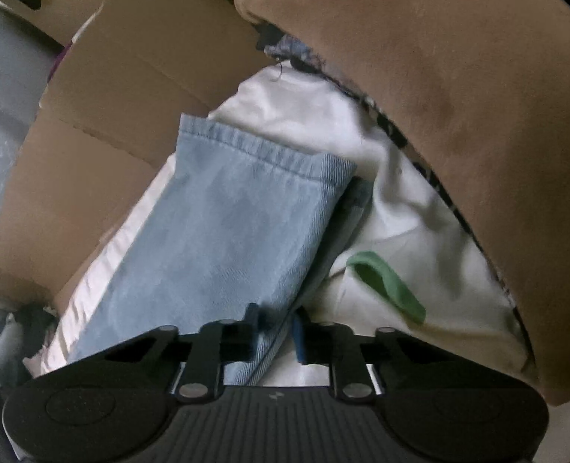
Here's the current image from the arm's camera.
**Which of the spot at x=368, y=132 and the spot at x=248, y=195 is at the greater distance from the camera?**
spot at x=248, y=195

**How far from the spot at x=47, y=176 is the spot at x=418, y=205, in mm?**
447

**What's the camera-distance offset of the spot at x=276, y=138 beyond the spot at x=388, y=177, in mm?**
68

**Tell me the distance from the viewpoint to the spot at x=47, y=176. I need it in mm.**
283

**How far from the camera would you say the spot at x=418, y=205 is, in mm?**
123

